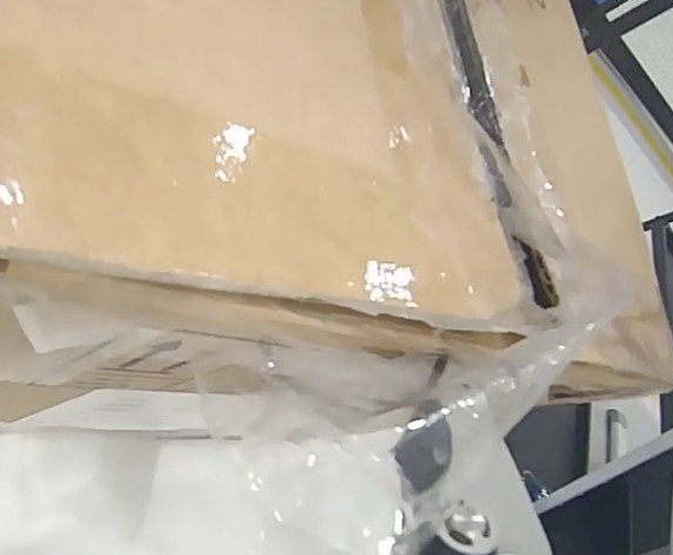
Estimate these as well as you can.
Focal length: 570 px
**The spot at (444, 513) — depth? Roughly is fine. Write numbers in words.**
nine centimetres

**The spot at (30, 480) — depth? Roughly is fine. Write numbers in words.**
eighteen centimetres

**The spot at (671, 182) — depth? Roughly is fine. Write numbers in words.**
three hundred fifty-six centimetres

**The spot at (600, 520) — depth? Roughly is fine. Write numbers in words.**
sixty-one centimetres

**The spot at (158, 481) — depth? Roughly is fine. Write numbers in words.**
twenty-three centimetres

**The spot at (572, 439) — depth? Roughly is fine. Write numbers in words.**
one hundred seventy-nine centimetres

